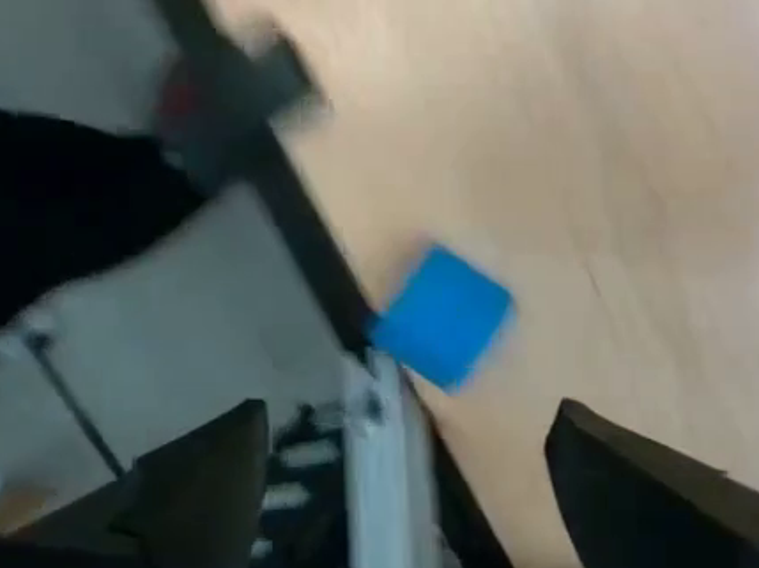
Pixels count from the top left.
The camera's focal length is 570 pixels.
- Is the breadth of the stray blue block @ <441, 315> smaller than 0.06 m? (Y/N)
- Y.
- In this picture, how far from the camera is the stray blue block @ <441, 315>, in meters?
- 0.168 m.
